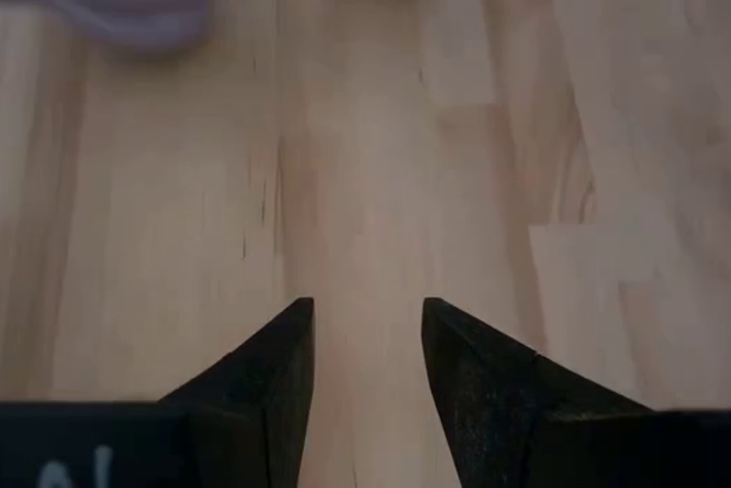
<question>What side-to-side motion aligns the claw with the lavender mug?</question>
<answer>105 mm to the left or so.</answer>
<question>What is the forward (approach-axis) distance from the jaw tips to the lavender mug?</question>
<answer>I'd say 143 mm.</answer>
